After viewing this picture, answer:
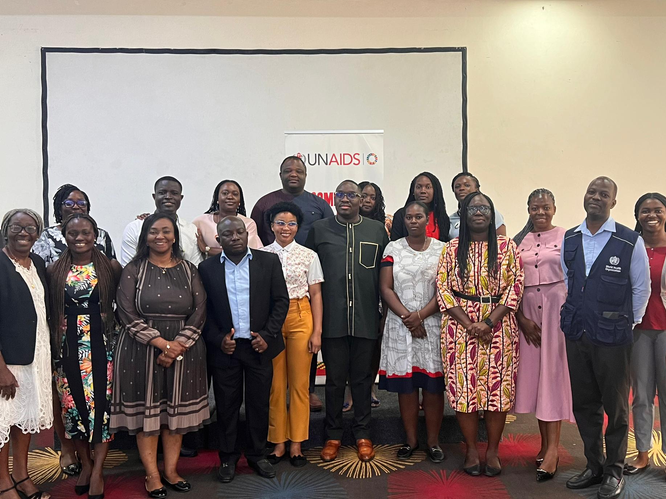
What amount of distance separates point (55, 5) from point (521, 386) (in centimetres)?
553

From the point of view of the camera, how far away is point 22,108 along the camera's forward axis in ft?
19.2

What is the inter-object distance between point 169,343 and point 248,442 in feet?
2.81

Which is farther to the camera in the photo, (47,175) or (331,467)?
(47,175)

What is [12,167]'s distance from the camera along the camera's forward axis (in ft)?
19.3

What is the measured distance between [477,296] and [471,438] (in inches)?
35.5

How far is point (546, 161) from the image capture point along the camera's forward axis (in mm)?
5714

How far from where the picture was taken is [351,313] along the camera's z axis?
363 cm

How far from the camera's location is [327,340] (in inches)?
145

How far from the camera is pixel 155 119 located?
5817 mm

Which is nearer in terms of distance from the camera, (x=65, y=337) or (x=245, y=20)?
(x=65, y=337)

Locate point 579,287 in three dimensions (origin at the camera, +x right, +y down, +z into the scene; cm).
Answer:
(133, 21, 307)

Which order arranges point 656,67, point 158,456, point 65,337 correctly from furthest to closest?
point 656,67, point 158,456, point 65,337

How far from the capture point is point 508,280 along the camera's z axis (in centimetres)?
326

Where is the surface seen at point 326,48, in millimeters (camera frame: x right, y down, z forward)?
(-55, -1988, 5739)

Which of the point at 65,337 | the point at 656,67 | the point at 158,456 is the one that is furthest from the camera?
the point at 656,67

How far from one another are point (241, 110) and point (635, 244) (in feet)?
13.1

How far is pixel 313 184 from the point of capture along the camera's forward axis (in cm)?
572

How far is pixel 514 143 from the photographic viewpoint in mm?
5712

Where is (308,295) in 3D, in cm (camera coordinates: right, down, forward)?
(-15, 29, 365)

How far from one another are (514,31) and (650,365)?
12.2 ft

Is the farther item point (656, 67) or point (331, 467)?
point (656, 67)

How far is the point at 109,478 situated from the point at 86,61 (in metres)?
4.05
